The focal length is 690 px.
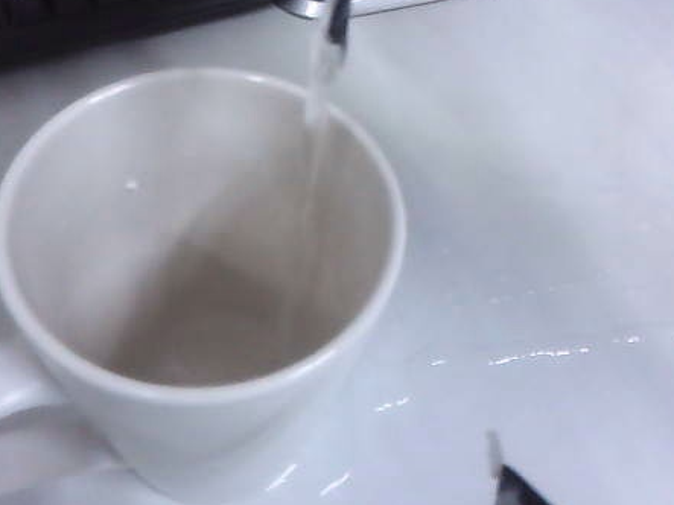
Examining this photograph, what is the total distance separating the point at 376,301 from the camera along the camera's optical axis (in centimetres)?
13.7

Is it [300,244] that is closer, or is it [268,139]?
[268,139]

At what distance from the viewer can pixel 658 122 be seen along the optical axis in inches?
13.73

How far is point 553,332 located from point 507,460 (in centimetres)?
5.7

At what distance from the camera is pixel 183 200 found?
7.55 inches

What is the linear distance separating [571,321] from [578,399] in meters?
0.032

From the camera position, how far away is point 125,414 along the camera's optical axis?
0.130m

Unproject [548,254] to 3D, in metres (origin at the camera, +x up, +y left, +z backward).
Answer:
(-0.001, -0.089, -0.299)

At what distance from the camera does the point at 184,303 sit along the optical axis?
0.241 m

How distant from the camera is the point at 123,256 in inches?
7.75

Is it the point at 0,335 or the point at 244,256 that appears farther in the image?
the point at 0,335

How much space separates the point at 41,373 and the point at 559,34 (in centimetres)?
32.6

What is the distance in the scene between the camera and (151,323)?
23.7 cm

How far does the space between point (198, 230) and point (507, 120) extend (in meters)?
0.190

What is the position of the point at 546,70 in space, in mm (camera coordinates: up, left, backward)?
(93, -107, -359)

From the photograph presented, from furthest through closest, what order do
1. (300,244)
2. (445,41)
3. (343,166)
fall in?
(445,41)
(300,244)
(343,166)

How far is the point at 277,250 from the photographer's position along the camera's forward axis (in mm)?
208

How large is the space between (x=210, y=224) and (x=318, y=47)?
176 mm

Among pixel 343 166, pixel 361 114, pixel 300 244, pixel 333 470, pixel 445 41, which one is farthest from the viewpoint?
pixel 445 41

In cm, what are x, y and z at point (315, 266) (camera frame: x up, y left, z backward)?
(-0.4, 0.6, -19.9)

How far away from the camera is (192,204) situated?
7.63 inches

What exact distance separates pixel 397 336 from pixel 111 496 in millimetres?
116

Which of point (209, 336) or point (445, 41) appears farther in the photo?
point (445, 41)
